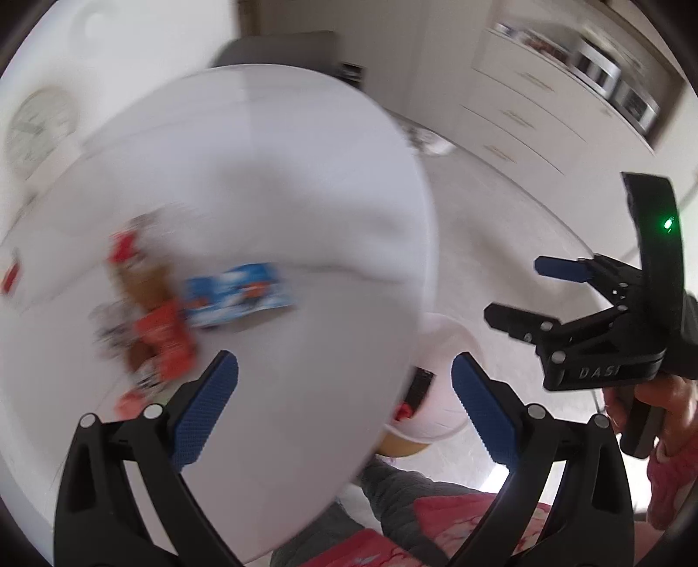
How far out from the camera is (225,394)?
9.5 cm

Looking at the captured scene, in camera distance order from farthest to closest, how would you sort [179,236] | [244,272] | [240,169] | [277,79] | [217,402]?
1. [277,79]
2. [240,169]
3. [179,236]
4. [244,272]
5. [217,402]

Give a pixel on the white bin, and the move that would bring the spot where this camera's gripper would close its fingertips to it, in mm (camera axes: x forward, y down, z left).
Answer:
(441, 419), offset (372, 246, -209)

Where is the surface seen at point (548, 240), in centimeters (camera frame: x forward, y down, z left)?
(129.2, -28.7, -125.9)

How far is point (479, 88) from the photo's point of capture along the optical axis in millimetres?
1133

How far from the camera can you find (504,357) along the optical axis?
0.984 metres

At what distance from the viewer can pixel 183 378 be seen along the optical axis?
0.225 metres

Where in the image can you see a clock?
[39, 127]

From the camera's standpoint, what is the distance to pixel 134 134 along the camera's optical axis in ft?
1.358

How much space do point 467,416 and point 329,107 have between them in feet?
2.157

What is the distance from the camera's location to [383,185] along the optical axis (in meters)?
0.355

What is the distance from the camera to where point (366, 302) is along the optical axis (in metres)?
0.279

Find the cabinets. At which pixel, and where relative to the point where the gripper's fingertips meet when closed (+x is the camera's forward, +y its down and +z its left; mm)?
(524, 109), offset (909, -1061, -1043)

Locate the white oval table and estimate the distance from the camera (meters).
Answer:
(262, 175), 0.349 meters

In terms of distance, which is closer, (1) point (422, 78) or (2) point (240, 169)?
(2) point (240, 169)

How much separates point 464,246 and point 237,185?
3.710ft

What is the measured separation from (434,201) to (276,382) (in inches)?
51.84

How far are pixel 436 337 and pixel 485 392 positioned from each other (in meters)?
0.541

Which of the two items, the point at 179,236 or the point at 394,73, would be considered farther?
the point at 394,73

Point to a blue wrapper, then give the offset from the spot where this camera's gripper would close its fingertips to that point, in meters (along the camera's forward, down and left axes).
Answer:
[238, 297], offset (0.106, -0.026, 0.096)

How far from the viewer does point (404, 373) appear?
0.249 m

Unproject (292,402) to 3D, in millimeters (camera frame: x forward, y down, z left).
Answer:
(230, 106, 46)
